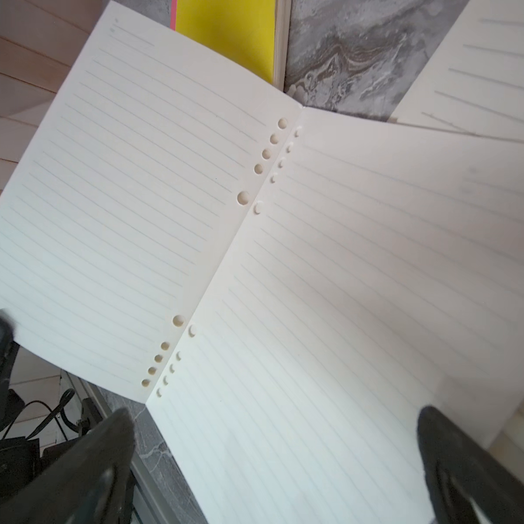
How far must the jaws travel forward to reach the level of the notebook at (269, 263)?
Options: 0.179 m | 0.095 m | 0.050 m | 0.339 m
0.095 m
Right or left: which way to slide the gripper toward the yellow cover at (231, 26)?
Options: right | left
left
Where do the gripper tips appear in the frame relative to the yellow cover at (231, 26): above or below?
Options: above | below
below
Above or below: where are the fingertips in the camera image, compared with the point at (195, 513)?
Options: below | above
above
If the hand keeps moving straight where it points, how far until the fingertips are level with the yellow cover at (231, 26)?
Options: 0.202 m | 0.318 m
0.202 m
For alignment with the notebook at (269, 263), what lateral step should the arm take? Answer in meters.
0.007 m to the left
